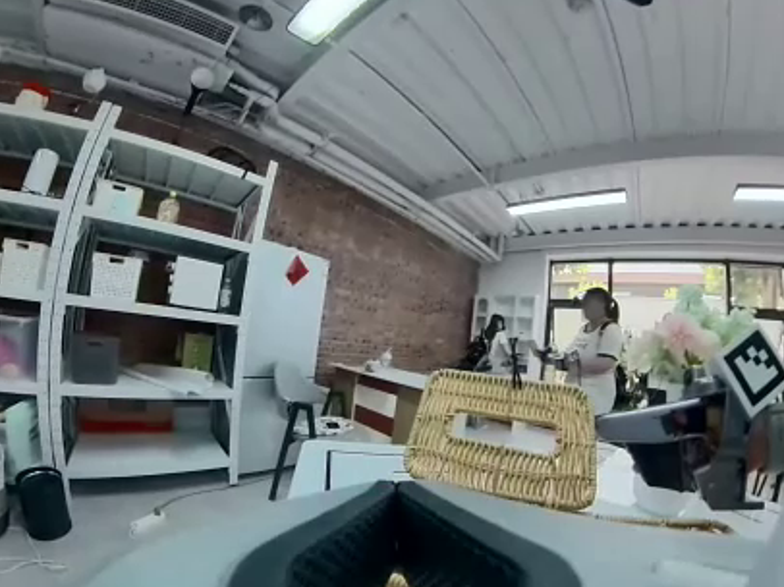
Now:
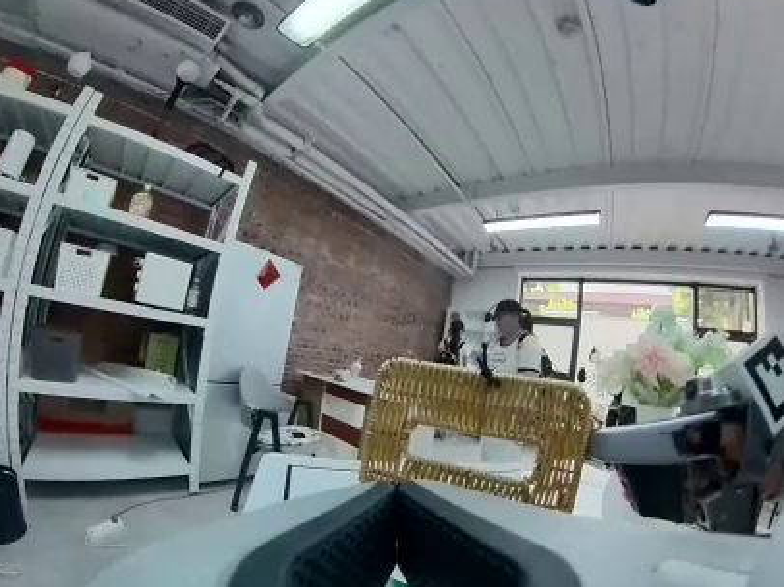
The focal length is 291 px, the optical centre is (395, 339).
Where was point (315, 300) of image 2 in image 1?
[343, 293]
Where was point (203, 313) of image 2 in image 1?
[236, 312]
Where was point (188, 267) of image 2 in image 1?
[218, 268]
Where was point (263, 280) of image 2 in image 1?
[292, 277]
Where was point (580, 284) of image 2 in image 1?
[609, 265]
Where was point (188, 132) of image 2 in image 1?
[207, 137]
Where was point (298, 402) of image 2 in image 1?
[331, 393]
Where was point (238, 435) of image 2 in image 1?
[275, 427]
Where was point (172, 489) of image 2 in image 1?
[213, 481]
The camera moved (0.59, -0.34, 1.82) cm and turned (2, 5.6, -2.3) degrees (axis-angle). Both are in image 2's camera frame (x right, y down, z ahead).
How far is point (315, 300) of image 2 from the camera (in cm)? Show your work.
In image 1: (343, 293)
Lens distortion: small
With the camera's turn undone = (343, 293) rotated by (-2, -5.6, 2.3) degrees = (315, 300)
Disparity in x = 315 - 315 = 0 px, too small to triangulate
Depth: about 278.0 cm
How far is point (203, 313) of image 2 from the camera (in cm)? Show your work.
In image 1: (236, 312)
Lens distortion: too large to triangulate
Depth: about 147.4 cm
